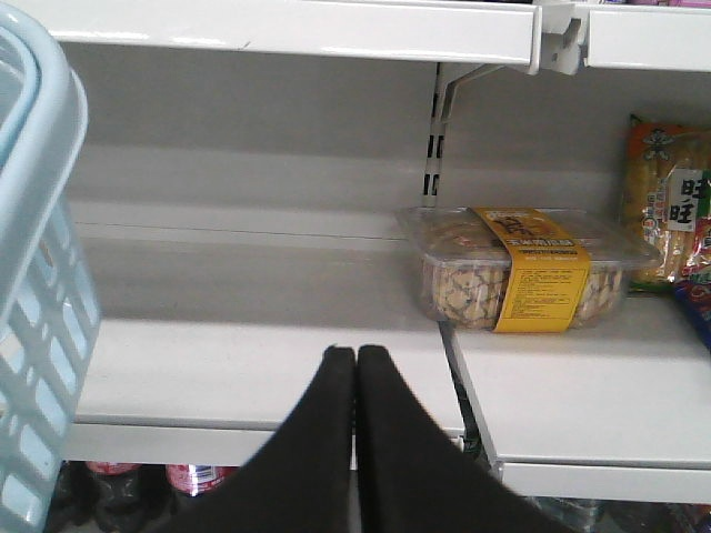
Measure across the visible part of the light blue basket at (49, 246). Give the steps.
Real span ≈ 16.9 cm
Edge pixels: (49, 36), (49, 501)
Apparent span = 501 − 36 = 465 px
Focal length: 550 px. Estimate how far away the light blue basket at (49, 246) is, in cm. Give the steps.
Depth = focal length × real span / apparent span = 550 × 16.9 / 465 = 20.0 cm
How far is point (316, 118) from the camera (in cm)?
65.9
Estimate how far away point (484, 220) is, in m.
0.580
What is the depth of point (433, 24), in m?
0.294
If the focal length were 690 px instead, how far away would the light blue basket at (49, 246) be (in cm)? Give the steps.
Depth = focal length × real span / apparent span = 690 × 16.9 / 465 = 25.1 cm
